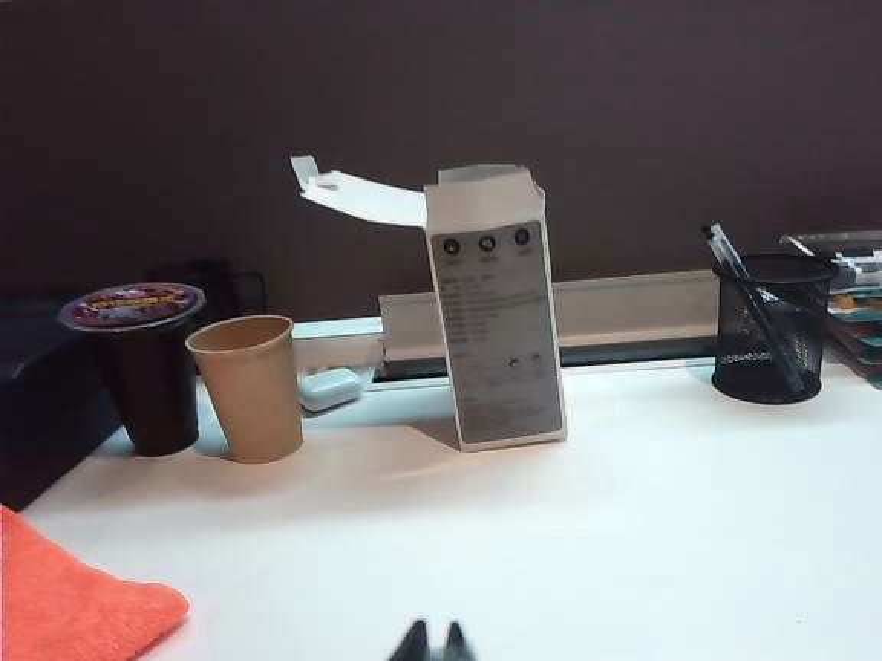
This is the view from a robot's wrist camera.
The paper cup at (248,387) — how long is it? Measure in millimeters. 112 mm
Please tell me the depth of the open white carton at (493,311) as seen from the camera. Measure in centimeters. 46.7 cm
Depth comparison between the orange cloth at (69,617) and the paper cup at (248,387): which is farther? the paper cup
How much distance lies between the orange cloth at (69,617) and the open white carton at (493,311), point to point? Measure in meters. 0.294 m
